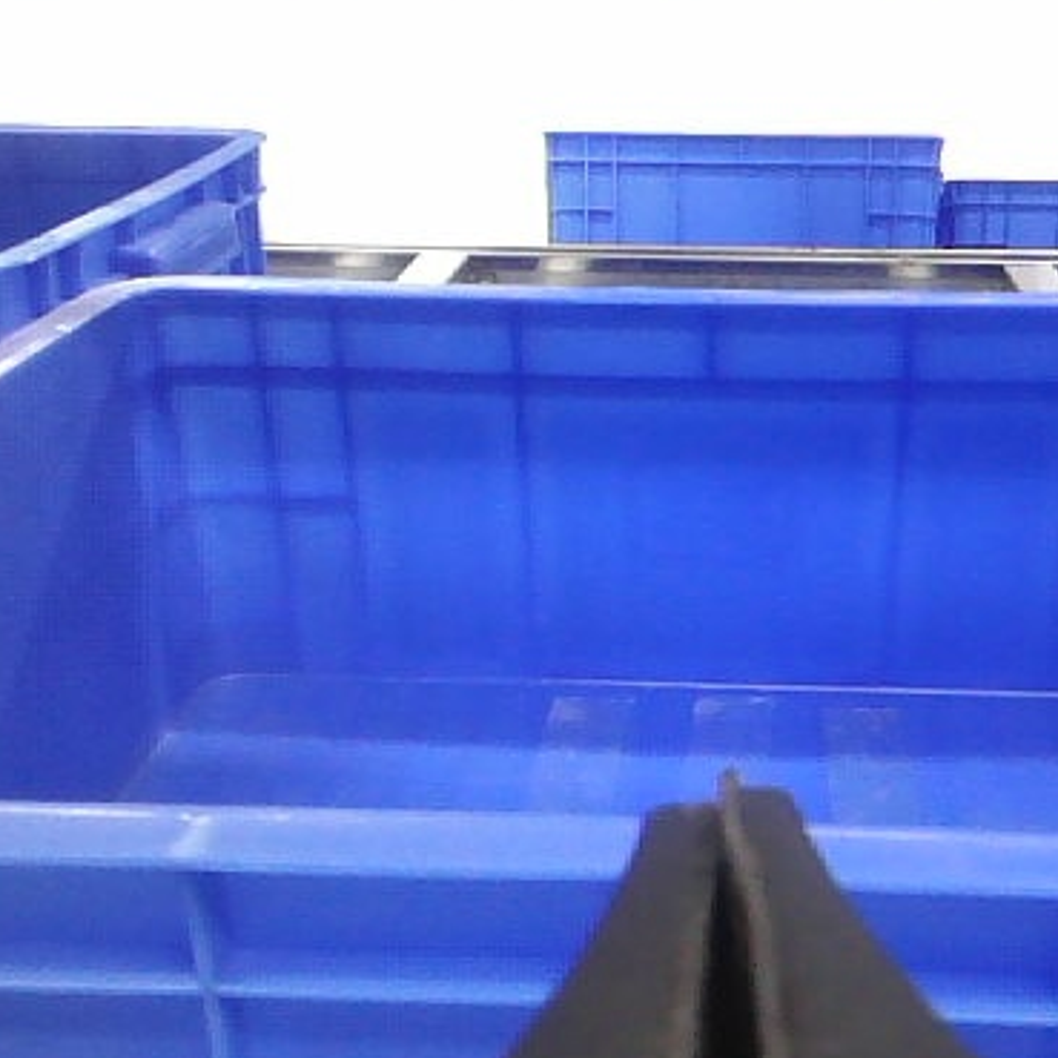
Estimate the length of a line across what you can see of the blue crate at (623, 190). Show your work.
True size ≈ 42.6 cm
Edges: (548, 187), (938, 192)
Size in the image = √((938 − 548)² + (192 − 187)²) = 390 px
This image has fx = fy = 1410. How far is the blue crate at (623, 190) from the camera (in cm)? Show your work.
Depth = focal length × true size / size in the image = 1410 × 42.6 / 390 = 154.0 cm
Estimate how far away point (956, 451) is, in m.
0.514
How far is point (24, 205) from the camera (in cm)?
82.9
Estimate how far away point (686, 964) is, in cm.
8.6
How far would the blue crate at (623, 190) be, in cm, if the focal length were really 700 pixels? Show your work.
Depth = focal length × true size / size in the image = 700 × 42.6 / 390 = 76.5 cm
